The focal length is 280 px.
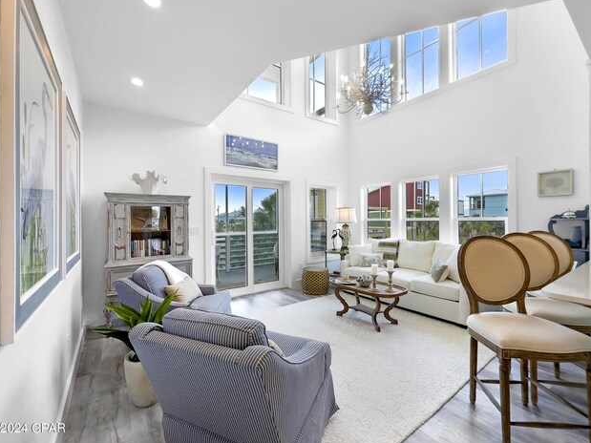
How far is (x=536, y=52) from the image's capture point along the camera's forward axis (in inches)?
142

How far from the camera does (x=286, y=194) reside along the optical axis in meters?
5.31

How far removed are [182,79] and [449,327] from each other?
13.3 ft

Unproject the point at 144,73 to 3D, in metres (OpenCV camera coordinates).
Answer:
(-1.49, -1.47, 2.77)

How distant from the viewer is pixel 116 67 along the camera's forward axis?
2.67 m

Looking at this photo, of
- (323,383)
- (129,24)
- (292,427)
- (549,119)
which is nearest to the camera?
(292,427)

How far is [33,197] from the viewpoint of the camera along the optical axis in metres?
1.20

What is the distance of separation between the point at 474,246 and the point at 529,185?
2.69 meters

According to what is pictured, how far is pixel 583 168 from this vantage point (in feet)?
10.7

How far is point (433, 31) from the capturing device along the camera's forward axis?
16.0 ft

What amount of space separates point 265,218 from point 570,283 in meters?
4.22

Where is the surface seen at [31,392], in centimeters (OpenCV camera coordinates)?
(-118, 77, 126)

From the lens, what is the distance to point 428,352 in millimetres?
2749

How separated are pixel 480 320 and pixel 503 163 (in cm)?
309

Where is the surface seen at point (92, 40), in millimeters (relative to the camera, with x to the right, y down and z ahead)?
(-1630, -1451, 2244)

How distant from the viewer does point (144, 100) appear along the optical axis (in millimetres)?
3438

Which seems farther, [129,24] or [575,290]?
[129,24]

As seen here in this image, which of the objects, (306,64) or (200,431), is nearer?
(200,431)

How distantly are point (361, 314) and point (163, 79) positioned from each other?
3654 millimetres

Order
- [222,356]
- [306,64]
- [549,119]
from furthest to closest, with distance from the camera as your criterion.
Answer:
[306,64] → [549,119] → [222,356]

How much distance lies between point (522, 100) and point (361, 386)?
13.5 ft

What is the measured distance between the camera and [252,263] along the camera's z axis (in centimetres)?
500
